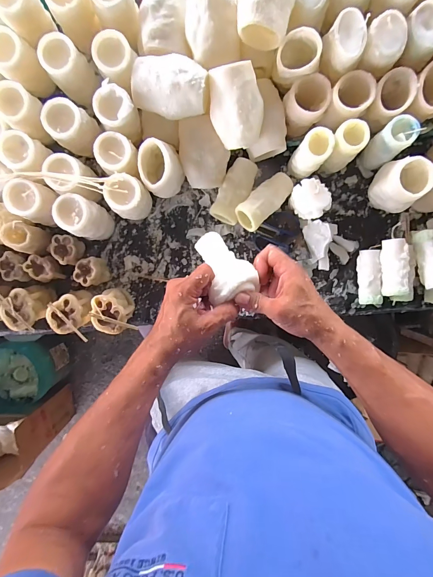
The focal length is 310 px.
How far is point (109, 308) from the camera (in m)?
0.538
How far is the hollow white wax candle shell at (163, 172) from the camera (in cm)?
52.8
